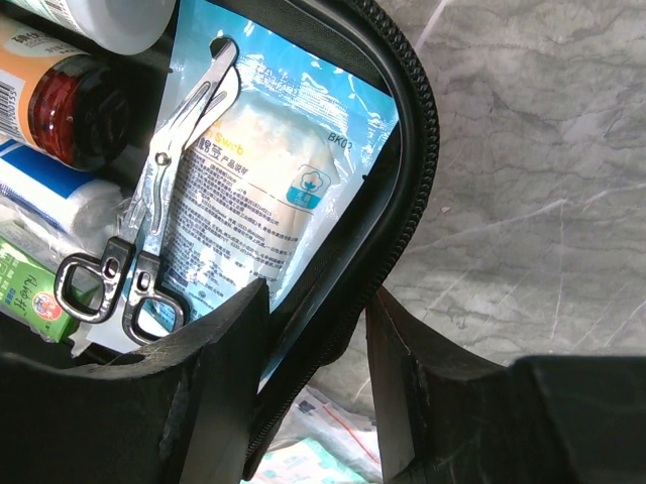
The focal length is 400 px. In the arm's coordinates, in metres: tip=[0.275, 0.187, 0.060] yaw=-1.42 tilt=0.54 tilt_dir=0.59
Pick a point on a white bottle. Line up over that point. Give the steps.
White bottle: at (124, 25)
Spot straight below the gripper: (324, 276)
Gap right in the image ≈ -0.069 m
Gap up in the image ≈ 0.091 m
Image right, in the arm's axes = (cos(yaw), sin(yaw)) = (cos(-1.42), sin(-1.42)) = (0.150, -0.989)
Image up, in the arm's axes = (-sin(yaw), cos(yaw)) = (0.989, 0.150)
Move = gap right · image right + gap up · image up = -0.069 · (0.150, -0.989) + 0.091 · (0.989, 0.150) = (0.080, 0.082) m
New position = tip + move = (0.275, 0.187) + (0.080, 0.082) = (0.355, 0.269) m
Length of the move = √(0.080² + 0.082²) = 0.115 m
Lined up before the move (within 0.02 m)? 0.115 ≥ 0.02, so no
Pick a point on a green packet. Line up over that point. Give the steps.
Green packet: at (27, 297)
Spot straight below the gripper: (324, 276)
Gap right in the image ≈ -0.152 m
Gap up in the image ≈ -0.027 m
Image right, in the arm's axes = (cos(yaw), sin(yaw)) = (cos(-1.42), sin(-1.42)) = (0.150, -0.989)
Image up, in the arm's axes = (-sin(yaw), cos(yaw)) = (0.989, 0.150)
Move = gap right · image right + gap up · image up = -0.152 · (0.150, -0.989) + (-0.027) · (0.989, 0.150) = (-0.050, 0.146) m
New position = tip + move = (0.275, 0.187) + (-0.050, 0.146) = (0.225, 0.333) m
Length of the move = √((-0.050)² + 0.146²) = 0.154 m
Lined up before the move (within 0.02 m)? 0.154 ≥ 0.02, so no
